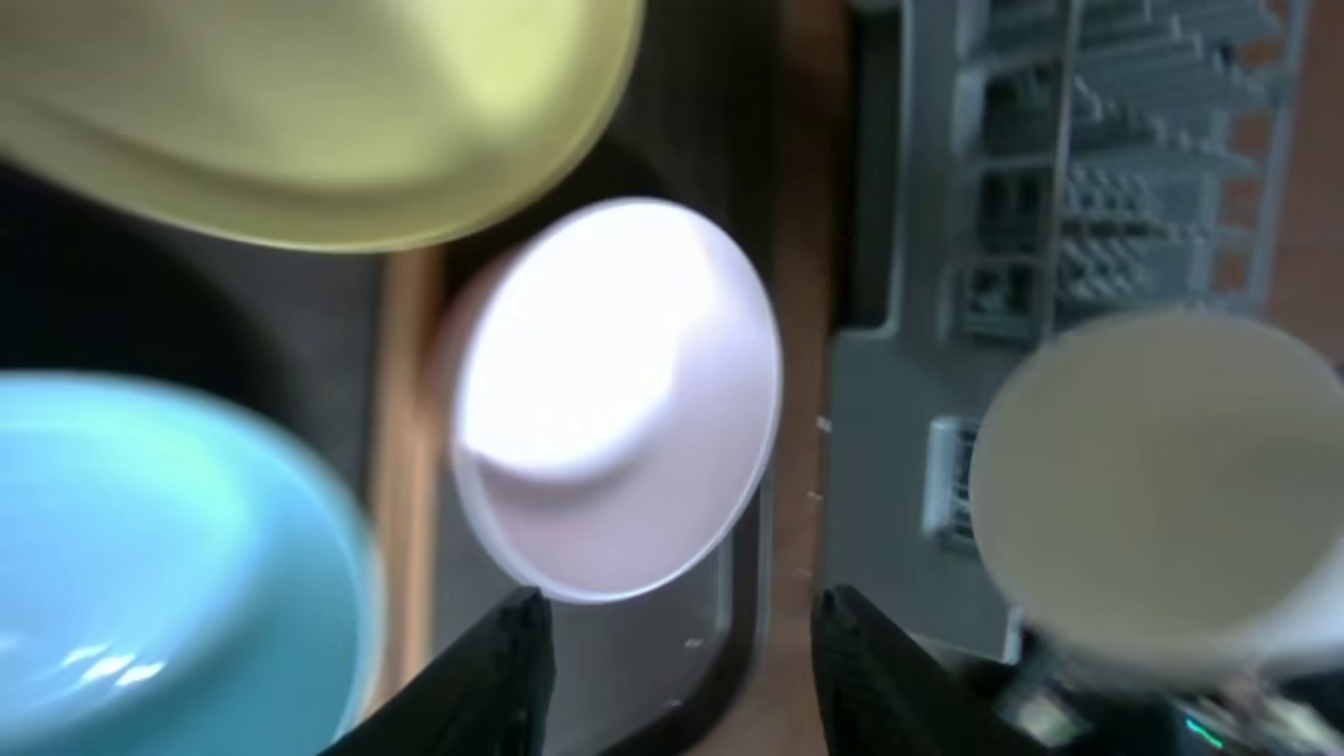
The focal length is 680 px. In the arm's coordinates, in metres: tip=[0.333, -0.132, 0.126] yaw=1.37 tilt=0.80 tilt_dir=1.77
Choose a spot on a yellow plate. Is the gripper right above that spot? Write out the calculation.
Yellow plate: pixel (309, 124)
Where the gripper would land: (343, 434)
Error right in the picture ≈ -0.005 m
Error up in the picture ≈ 0.083 m
Picture right, in the arm's axes = (cos(yaw), sin(yaw)) = (cos(1.37), sin(1.37)) = (0.199, 0.980)
Picture up, in the arm's axes = (-sin(yaw), cos(yaw)) = (-0.980, 0.199)
Move = error right · picture right + error up · picture up = -0.005 · (0.199, 0.980) + 0.083 · (-0.980, 0.199) = (-0.082, 0.012) m
Target = tip + move = (0.333, -0.132) + (-0.082, 0.012) = (0.251, -0.120) m
Length of the move = √((-0.082)² + 0.012²) = 0.083 m
Lined up (within 0.02 m)? 0.083 ≥ 0.02, so no
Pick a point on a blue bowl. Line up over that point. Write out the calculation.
Blue bowl: pixel (194, 578)
Where the gripper would land: (343, 434)
Error right in the picture ≈ -0.039 m
Error up in the picture ≈ -0.030 m
Picture right, in the arm's axes = (cos(yaw), sin(yaw)) = (cos(1.37), sin(1.37)) = (0.199, 0.980)
Picture up, in the arm's axes = (-sin(yaw), cos(yaw)) = (-0.980, 0.199)
Move = error right · picture right + error up · picture up = -0.039 · (0.199, 0.980) + (-0.030) · (-0.980, 0.199) = (0.022, -0.044) m
Target = tip + move = (0.333, -0.132) + (0.022, -0.044) = (0.355, -0.176) m
Length of the move = √(0.022² + (-0.044)²) = 0.049 m
Lined up before the move (within 0.02 m)? 0.049 ≥ 0.02, so no
